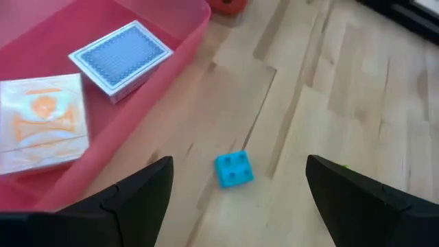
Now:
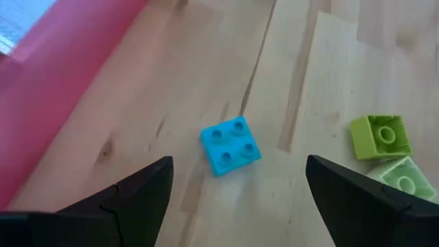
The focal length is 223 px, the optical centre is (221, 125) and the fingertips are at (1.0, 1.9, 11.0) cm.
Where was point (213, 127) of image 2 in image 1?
[225, 155]
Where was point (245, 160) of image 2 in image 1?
[244, 180]
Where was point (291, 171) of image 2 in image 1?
[271, 192]
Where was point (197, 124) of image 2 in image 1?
[213, 152]
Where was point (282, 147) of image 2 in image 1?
[267, 175]
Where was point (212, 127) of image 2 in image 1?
[225, 155]
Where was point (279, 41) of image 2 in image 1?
[274, 102]
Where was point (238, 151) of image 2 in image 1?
[240, 173]
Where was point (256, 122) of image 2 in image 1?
[254, 155]
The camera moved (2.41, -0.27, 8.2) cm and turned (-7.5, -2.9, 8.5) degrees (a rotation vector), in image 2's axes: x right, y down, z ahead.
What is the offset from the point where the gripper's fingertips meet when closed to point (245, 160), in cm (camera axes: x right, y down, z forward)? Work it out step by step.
Match in image 1: (244, 180)
Lens distortion: small
With the camera's turn undone = (244, 180) rotated by (7.5, 2.9, -8.5) degrees = (260, 145)
Disparity in x = 260 - 245 = 15 px
Pixels from centre = 260 - 221 = 39 px
Depth = (focal length * move right - pixels from centre * move ahead) / disparity = (223 * 2.41 - 39 * 8.2) / 15 = (537.43 - 319.8) / 15 = 217.63 / 15 = 14.5 cm
Right of the camera = (x - centre x) * depth / focal length = (245 - 221) * 14.5 / 223 = 1.6 cm
Down from the camera = (y - centre y) * depth / focal length = (160 - 125) * 14.5 / 223 = 2.3 cm
From the fingertips = (right, down, depth) - fingertips = (1.6, 2.3, 14.5) - (1.0, 1.9, 11.0) = (0.6, 0.4, 3.5) cm
Between the fingers? no
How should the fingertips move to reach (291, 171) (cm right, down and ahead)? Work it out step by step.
Match in image 1: (271, 192)
Lens distortion: small
With the camera's turn undone = (271, 192) rotated by (7.5, 2.9, -8.5) degrees = (289, 153)
Disparity in y = 153 - 171 = -18 px
Pixels from centre = 153 - 125 = 28 px
Depth = (focal length * move down - pixels from centre * move ahead) / disparity = (223 * (-0.27) - 28 * 8.2) / (-18) = (-60.21 - 229.6) / (-18) = -289.81 / (-18) = 16.1 cm
Right of the camera = (x - centre x) * depth / focal length = (291 - 221) * 16.1 / 223 = 5.1 cm
Down from the camera = (y - centre y) * depth / focal length = (171 - 125) * 16.1 / 223 = 3.3 cm
From the fingertips = (right, down, depth) - fingertips = (5.1, 3.3, 16.1) - (1.0, 1.9, 11.0) = (4.1, 1.4, 5.1) cm
Between the fingers? no
